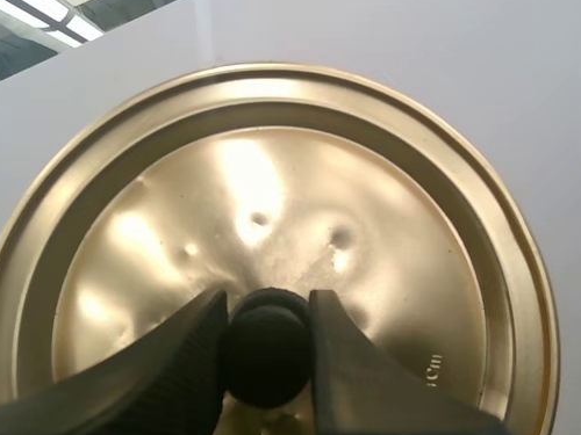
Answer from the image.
Between the point at x=277, y=391 and the point at x=565, y=137, the one lying at greater depth is the point at x=565, y=137.
The direct distance between the point at x=456, y=13 and the point at x=550, y=88 works out to 105 millimeters.
The depth of the point at x=26, y=81 is 348 millimeters.
Going straight from the point at x=277, y=391 to the point at x=26, y=81 covers 338 millimeters.
The camera depth at the point at x=2, y=135 is 347 millimeters.
The point at x=110, y=42 sits 352 millimeters from the camera.
